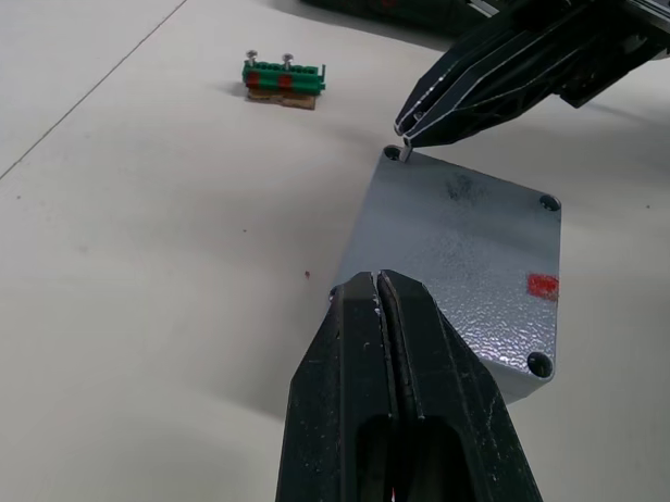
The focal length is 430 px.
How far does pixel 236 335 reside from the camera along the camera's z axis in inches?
6.81

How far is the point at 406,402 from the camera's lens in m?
0.060

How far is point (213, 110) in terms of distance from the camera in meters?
0.250

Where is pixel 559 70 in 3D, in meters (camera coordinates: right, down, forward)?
(0.079, -0.063, 0.148)

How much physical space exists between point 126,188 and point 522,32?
0.186m

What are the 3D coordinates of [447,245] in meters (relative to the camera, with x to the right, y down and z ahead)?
(0.037, -0.002, 0.142)

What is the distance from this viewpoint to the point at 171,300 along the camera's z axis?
17.9 centimetres

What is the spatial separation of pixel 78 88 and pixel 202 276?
154mm

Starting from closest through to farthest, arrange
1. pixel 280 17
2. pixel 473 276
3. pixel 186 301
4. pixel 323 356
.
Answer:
pixel 323 356 → pixel 473 276 → pixel 186 301 → pixel 280 17

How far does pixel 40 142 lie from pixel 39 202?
0.139 feet

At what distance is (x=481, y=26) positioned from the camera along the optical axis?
6.17 inches

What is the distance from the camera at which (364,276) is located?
96mm

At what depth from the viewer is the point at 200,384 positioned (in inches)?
6.33

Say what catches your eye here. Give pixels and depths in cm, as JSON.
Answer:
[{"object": "green circuit board", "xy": [283, 79], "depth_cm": 25.0}, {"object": "small screw", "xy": [407, 151], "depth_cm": 15.8}, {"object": "lid", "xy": [460, 246], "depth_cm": 14.2}]

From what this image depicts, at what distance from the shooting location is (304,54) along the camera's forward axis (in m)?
0.287

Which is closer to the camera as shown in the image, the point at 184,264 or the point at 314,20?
the point at 184,264

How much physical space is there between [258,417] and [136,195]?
0.409 ft

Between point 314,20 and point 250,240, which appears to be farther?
point 314,20
